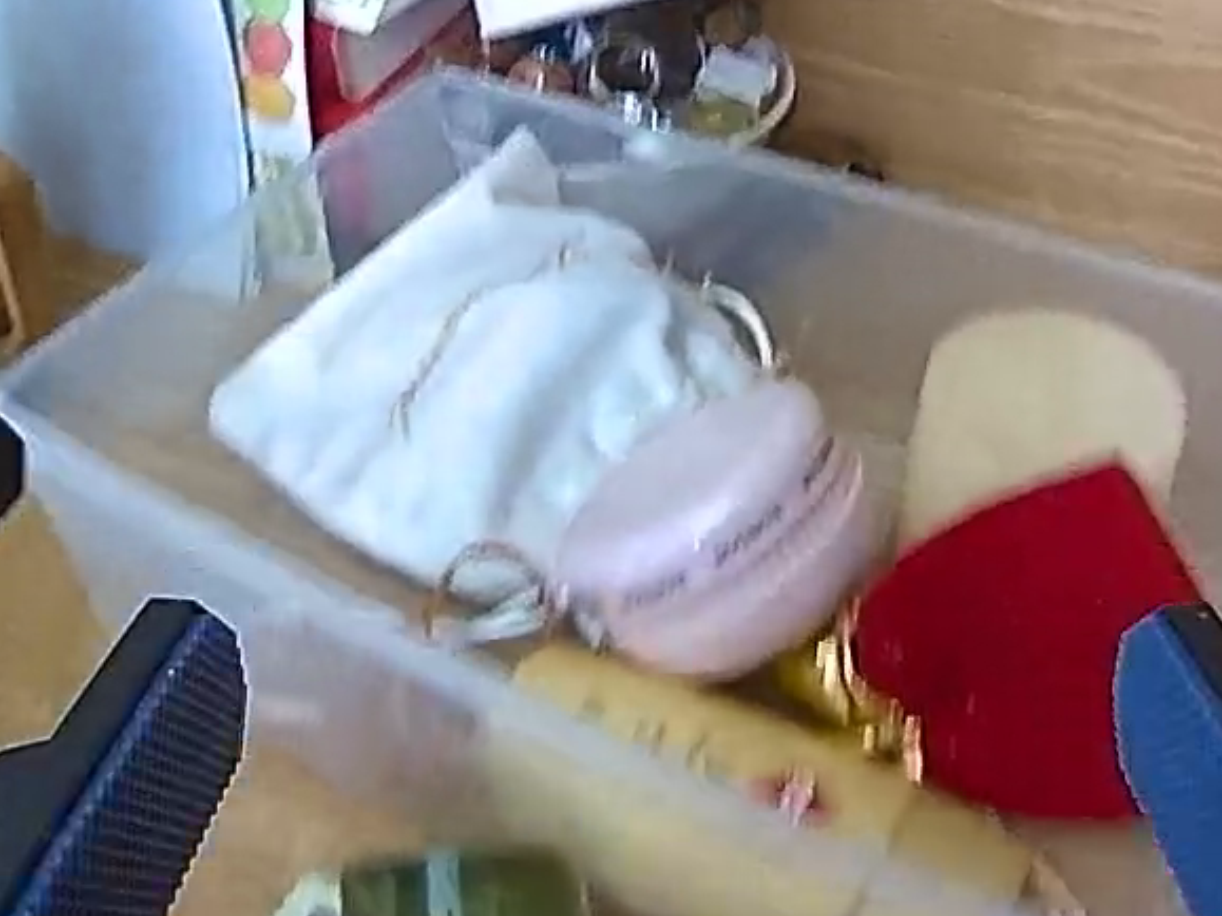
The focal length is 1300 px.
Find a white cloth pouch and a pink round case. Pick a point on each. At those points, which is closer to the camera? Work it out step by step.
White cloth pouch: at (509, 345), depth ≈ 29.0 cm
Pink round case: at (720, 545), depth ≈ 22.9 cm
Comparison: 22.9 < 29.0
Answer: pink round case
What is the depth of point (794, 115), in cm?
42.9
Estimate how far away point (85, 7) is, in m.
0.357
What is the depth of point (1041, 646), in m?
0.218
